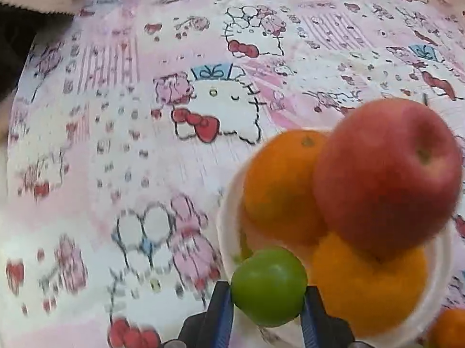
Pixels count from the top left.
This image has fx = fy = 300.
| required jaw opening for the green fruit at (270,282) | 0.030 metres. |
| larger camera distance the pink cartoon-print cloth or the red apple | The pink cartoon-print cloth. |
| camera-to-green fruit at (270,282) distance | 0.108 metres. |
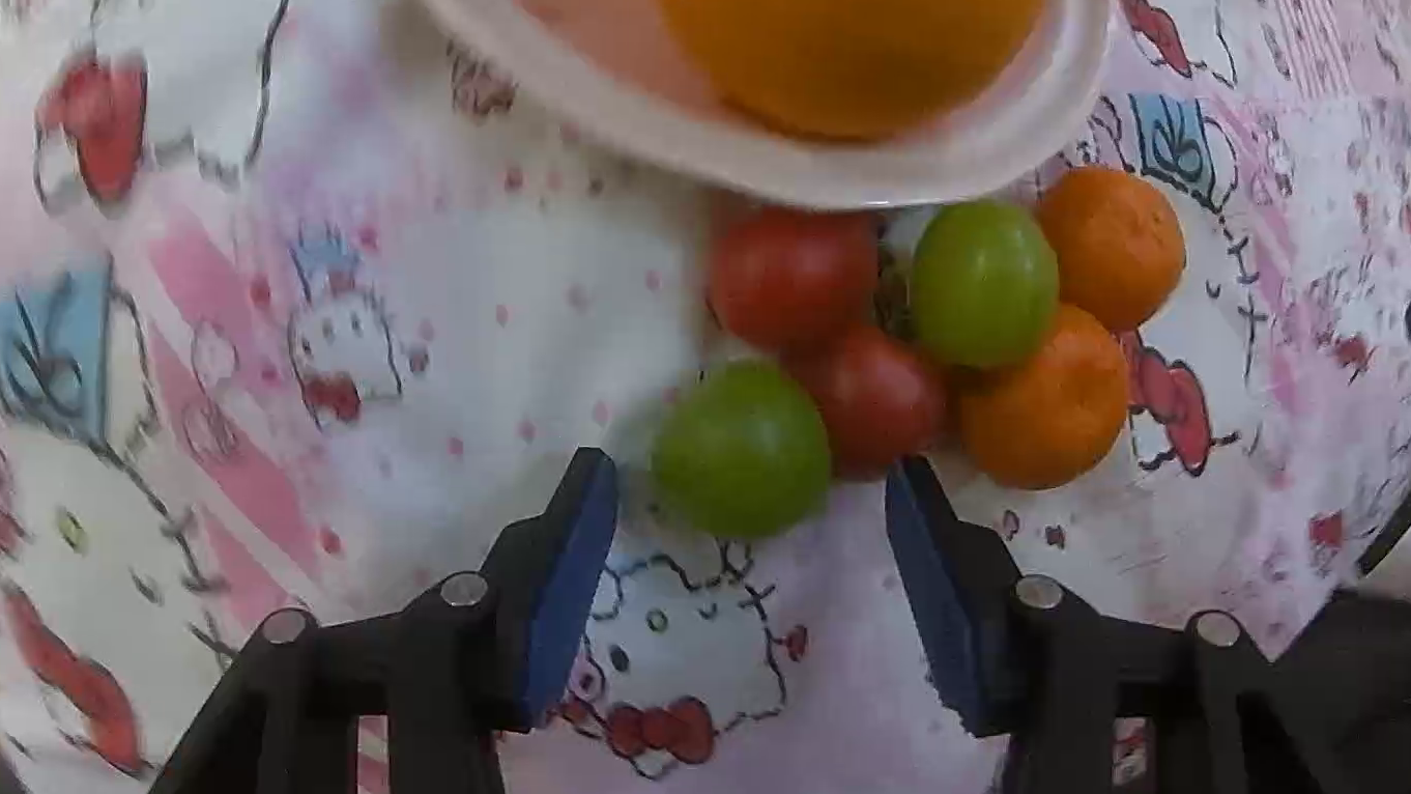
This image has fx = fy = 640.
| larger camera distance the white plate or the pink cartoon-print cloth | The white plate. |
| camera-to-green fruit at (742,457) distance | 0.106 metres. |
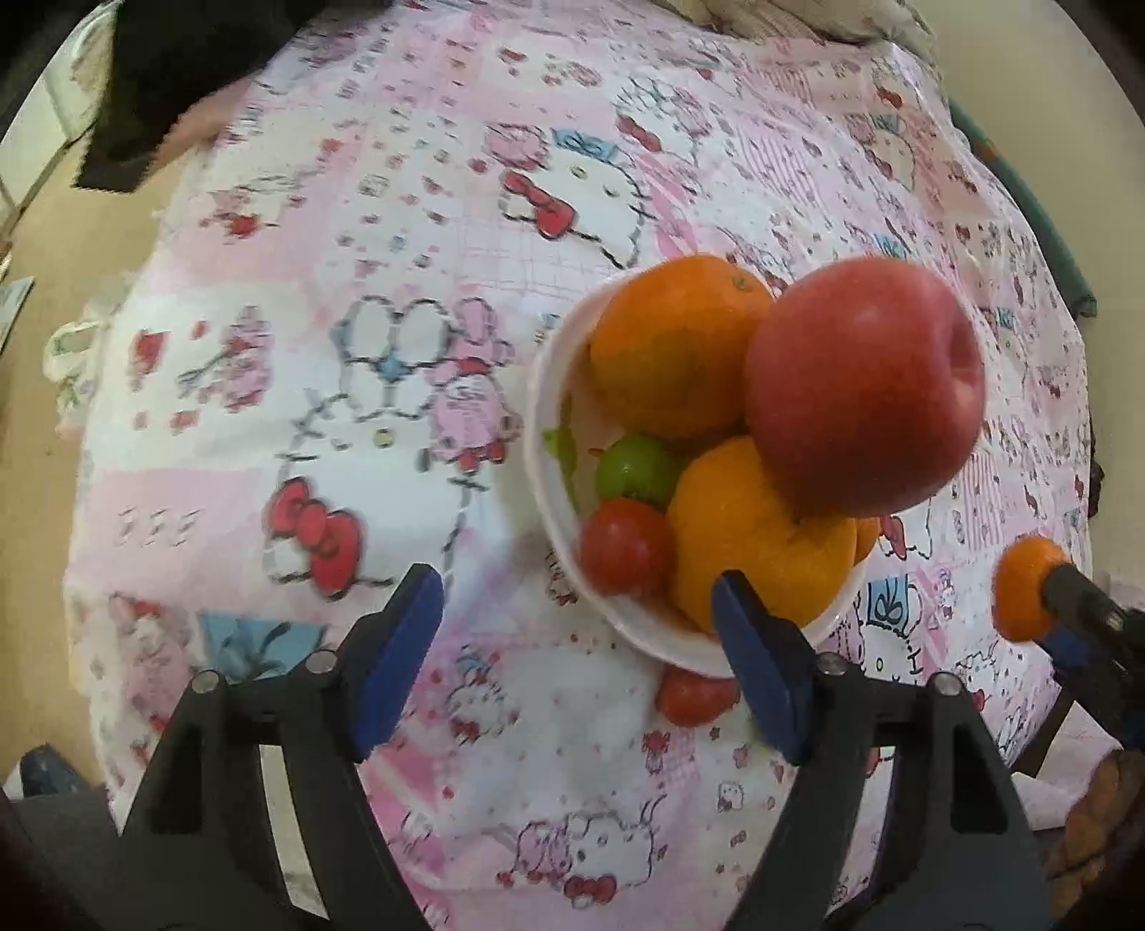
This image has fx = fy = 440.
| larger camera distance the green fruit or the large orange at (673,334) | The green fruit. |
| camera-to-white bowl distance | 0.156 metres. |
